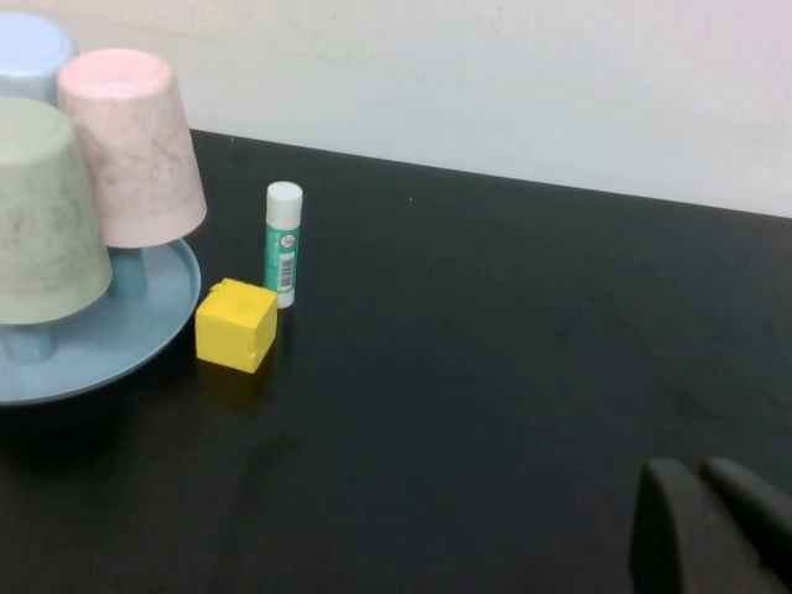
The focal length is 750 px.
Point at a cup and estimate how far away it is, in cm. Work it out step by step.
Pixel: (53, 253)
Endpoints: (55, 108), (55, 319)
Apparent size = 319 − 108 = 211 px
True size ≈ 8.1 cm
Depth = focal length × true size ÷ apparent size = 750 × 8.1 ÷ 211 = 28.8 cm
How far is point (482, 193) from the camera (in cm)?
49.2
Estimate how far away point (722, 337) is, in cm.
41.1
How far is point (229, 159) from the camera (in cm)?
48.3
